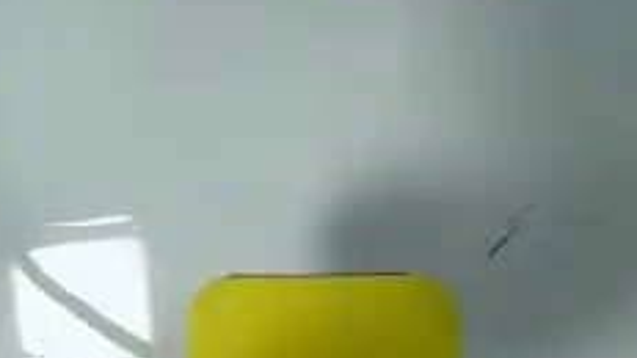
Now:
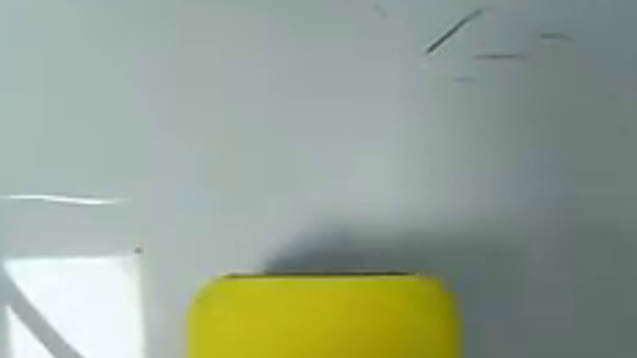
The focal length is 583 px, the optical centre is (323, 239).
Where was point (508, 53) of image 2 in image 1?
[550, 253]
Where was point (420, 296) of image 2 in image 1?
moved
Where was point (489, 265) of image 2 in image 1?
out of view
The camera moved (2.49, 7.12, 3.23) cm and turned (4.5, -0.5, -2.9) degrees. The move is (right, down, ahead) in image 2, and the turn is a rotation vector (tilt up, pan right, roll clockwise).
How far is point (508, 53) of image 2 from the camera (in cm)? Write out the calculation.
In image 1: (550, 253)
Lens distortion: too large to triangulate
Estimated depth ≈ 14.3 cm
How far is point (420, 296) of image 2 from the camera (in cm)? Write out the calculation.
In image 1: it moved, so can't triangulate
Estimated depth ≈ 9.7 cm
